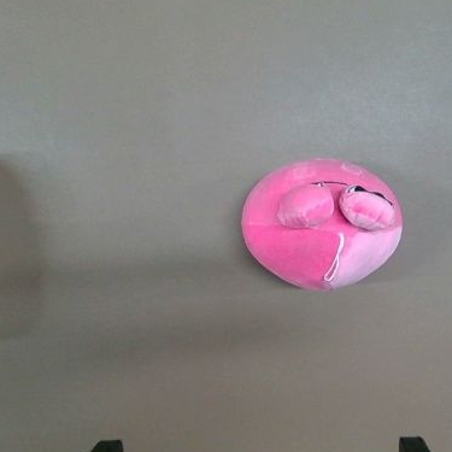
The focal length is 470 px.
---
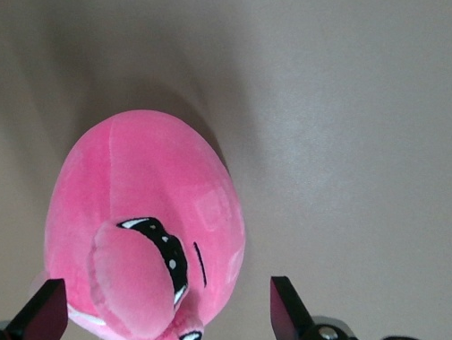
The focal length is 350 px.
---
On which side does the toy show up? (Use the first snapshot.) right
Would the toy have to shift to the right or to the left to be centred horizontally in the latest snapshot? right
